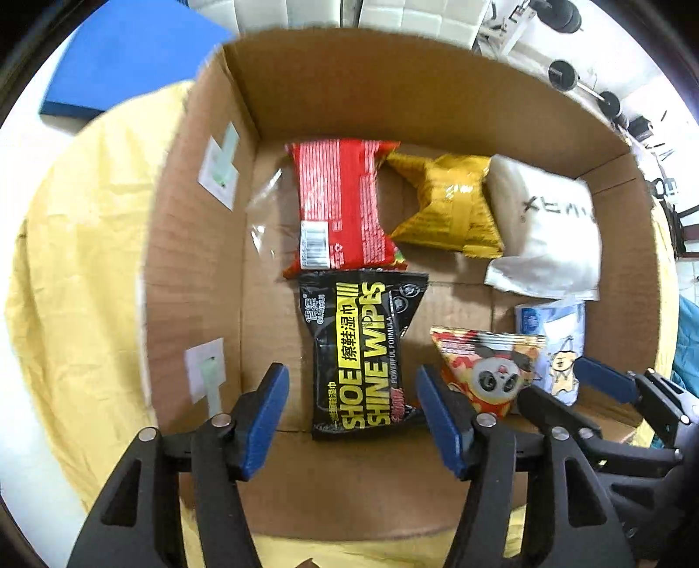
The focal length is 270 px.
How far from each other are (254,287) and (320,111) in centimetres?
15.8

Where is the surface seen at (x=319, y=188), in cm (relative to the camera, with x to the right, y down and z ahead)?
(-2.1, -7.6, 17.4)

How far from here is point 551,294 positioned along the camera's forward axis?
174 millimetres

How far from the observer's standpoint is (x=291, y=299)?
20.5 centimetres

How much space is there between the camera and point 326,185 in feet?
0.570

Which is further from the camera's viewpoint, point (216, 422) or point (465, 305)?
point (465, 305)

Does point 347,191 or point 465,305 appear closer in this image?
point 347,191

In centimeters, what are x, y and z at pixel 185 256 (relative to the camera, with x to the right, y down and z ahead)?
(-8.6, -2.1, 12.0)

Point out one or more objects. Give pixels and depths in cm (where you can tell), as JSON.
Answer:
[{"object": "white pouch", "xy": [546, 227], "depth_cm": 16.0}, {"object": "blue mat", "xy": [127, 57]}, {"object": "cardboard box", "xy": [332, 96], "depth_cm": 16.9}, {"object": "panda snack bag", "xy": [485, 372]}, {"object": "light blue tissue pack", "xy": [555, 345]}, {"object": "red snack pack", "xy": [341, 206], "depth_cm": 17.5}]

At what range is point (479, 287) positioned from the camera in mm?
207

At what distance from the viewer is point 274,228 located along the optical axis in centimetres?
20.4

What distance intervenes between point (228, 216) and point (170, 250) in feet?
0.233

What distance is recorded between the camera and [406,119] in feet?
0.630

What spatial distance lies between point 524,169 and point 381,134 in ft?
0.427

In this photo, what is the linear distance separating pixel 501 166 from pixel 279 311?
0.208 meters

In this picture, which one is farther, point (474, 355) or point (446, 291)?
point (446, 291)

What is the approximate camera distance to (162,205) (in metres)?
0.095

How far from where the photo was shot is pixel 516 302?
20.2 cm
